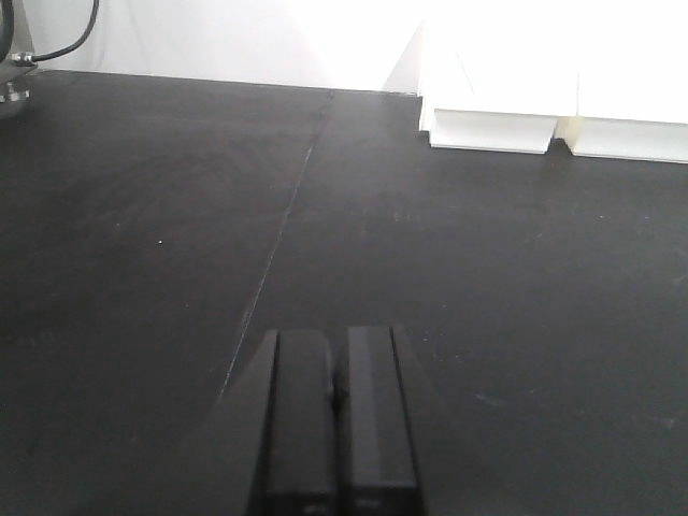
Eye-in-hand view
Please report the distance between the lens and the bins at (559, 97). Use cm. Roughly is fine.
57 centimeters
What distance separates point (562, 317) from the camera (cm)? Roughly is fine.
38 centimeters
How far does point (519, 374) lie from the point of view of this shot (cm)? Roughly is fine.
33 centimeters
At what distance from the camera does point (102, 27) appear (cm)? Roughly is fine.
79 centimeters
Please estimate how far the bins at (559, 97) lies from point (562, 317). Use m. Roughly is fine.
0.30 meters
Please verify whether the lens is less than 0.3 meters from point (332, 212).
No
